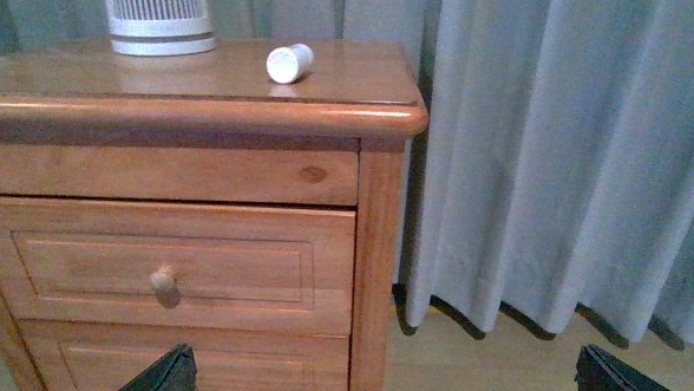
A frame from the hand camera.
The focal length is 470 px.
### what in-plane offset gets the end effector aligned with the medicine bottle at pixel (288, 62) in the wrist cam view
Left 6.0 centimetres, up 1.1 centimetres

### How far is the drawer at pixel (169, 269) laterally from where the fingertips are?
Left 18.7 centimetres

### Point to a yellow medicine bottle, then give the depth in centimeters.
Not in view

